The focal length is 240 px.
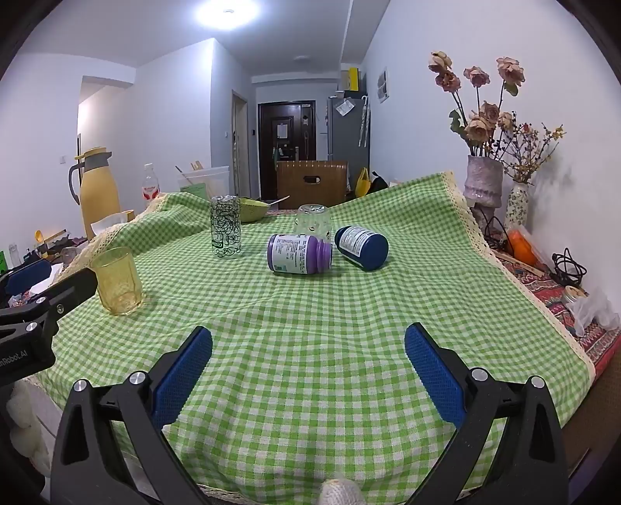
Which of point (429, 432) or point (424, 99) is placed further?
point (424, 99)

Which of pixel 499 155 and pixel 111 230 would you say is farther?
pixel 499 155

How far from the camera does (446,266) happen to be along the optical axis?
38.5cm

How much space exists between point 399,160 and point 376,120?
3.276ft

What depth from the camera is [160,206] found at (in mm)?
623

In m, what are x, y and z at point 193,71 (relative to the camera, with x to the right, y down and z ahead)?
(-1.442, -2.323, 2.055)

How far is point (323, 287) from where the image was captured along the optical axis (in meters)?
0.349

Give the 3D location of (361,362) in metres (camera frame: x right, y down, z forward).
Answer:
(0.050, 0.099, 0.207)

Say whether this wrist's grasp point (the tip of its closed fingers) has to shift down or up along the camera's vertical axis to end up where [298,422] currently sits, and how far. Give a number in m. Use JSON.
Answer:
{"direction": "down", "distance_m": 0.096}

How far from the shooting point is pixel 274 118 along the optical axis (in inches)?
169.08

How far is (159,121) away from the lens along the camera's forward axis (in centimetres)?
227.3

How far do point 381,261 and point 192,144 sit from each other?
2943 mm

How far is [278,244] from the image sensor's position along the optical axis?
37.0 cm

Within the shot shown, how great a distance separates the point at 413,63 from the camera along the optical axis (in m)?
1.119

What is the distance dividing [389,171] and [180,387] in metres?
2.353

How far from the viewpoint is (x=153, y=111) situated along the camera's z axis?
219.8 centimetres

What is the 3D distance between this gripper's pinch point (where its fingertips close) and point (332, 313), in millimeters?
169

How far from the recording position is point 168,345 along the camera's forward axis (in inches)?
8.71

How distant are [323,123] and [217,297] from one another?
489.6 centimetres

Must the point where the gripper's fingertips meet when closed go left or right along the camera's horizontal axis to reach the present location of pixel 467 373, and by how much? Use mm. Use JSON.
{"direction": "right", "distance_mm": 55}

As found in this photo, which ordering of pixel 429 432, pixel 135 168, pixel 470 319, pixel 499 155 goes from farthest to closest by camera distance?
pixel 135 168
pixel 499 155
pixel 470 319
pixel 429 432

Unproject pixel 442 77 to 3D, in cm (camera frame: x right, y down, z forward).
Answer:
(36.1, -48.5, 43.4)

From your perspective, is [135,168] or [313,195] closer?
[313,195]

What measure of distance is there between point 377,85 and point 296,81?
2651 mm

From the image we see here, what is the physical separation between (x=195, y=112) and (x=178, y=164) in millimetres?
700

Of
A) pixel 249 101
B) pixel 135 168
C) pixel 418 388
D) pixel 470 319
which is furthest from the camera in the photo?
pixel 249 101

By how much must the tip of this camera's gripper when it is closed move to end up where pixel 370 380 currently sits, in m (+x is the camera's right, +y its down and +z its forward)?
(0.054, 0.075, 0.063)
